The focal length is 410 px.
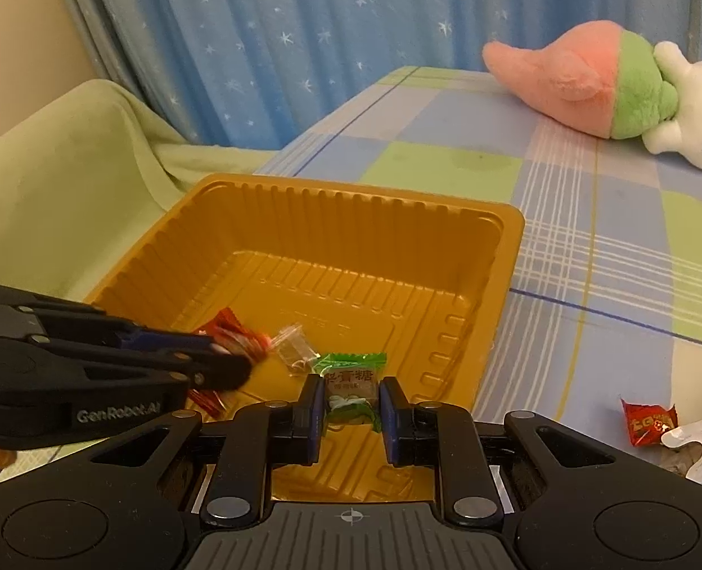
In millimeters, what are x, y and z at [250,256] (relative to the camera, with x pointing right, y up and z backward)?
(-90, 26, -369)

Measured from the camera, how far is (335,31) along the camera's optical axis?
725mm

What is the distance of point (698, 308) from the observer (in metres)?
0.233

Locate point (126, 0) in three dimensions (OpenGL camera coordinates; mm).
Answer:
(-606, 769, -821)

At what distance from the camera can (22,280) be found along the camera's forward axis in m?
0.874

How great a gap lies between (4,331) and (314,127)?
18.48 inches

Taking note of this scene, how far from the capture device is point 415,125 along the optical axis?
0.482m

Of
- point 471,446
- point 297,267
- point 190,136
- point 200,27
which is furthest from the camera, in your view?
point 190,136

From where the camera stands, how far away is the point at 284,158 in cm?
47.7

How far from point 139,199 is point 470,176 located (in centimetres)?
105.3

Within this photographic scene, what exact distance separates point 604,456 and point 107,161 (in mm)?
1249

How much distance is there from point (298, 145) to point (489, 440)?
46.8 cm

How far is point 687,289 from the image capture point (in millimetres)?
246

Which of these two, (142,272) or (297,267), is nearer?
(142,272)

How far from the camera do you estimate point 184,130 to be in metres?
1.133

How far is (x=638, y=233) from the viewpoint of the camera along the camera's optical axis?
294mm

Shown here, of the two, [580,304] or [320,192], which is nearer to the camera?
[580,304]

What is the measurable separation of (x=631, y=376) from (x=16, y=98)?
4.935 feet

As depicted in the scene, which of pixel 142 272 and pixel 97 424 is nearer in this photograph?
pixel 97 424

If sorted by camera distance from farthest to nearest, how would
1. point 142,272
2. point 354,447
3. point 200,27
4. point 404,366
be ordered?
point 200,27
point 142,272
point 404,366
point 354,447

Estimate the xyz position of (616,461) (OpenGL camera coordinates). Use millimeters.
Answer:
(50, -33, -62)

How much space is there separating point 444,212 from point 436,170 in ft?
0.513

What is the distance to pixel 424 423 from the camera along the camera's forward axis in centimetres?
9.8
